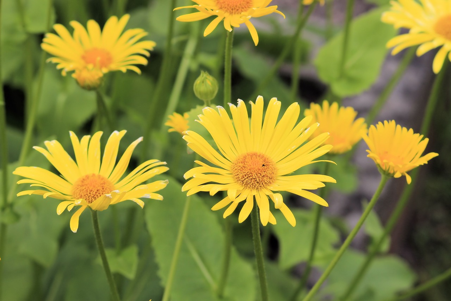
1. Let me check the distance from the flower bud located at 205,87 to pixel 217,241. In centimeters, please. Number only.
10.0
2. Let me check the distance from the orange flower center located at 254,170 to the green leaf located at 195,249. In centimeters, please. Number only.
9.5
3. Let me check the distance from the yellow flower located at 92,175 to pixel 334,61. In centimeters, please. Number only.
19.6
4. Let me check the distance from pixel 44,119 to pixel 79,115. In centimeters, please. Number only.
2.4
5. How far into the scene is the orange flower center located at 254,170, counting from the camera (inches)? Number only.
10.3
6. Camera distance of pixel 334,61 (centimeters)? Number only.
41.3
